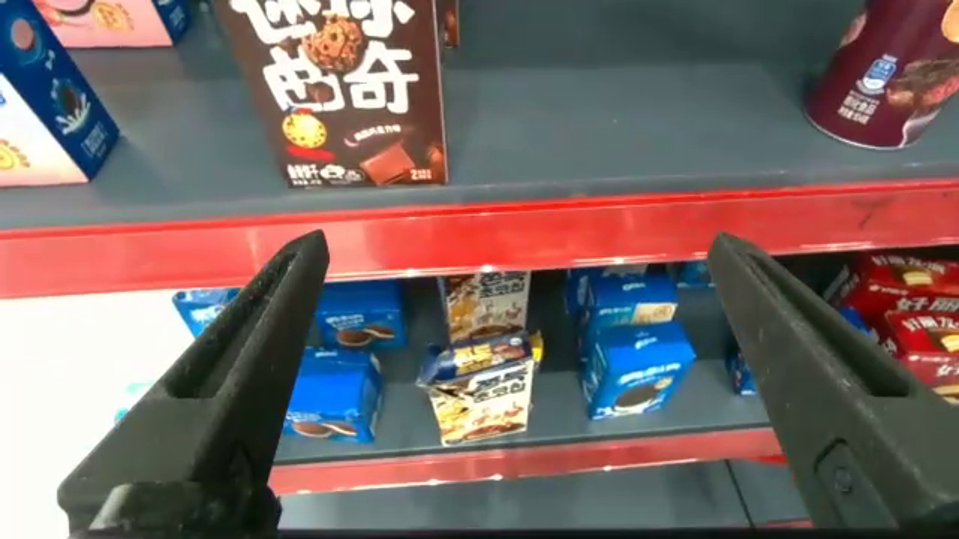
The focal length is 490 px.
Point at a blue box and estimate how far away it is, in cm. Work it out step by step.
Location: (640, 360)
Opposite edges: (584, 375), (692, 361)
Apparent span = sqrt((692 - 584)**2 + (375 - 361)**2) = 109 px
Real span ~ 11.9 cm
Depth = focal length * real span / apparent span = 490 * 11.9 / 109 = 53.5 cm
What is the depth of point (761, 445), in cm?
63.3
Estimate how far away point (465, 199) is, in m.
0.264
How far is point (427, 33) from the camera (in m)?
0.201
